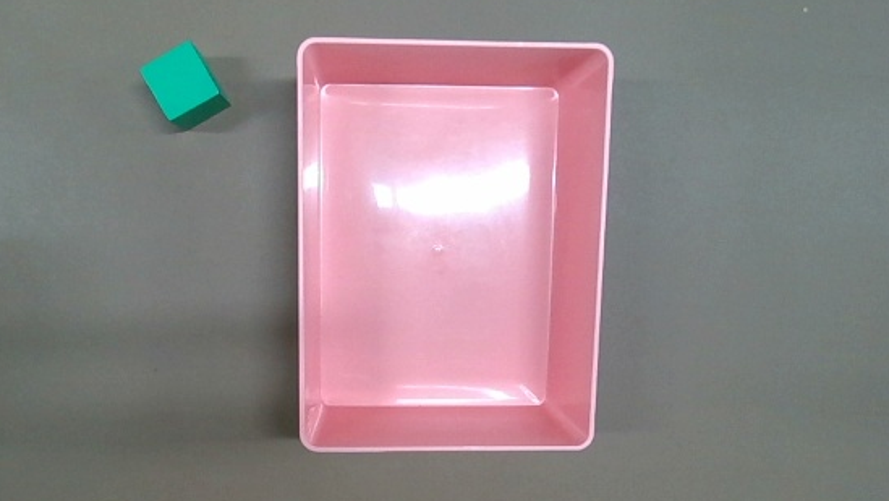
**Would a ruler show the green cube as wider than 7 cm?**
Nope.

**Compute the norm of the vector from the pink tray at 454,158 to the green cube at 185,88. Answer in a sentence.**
That's roughly 23.8 cm.

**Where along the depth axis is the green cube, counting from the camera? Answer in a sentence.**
It's 50.9 cm away.

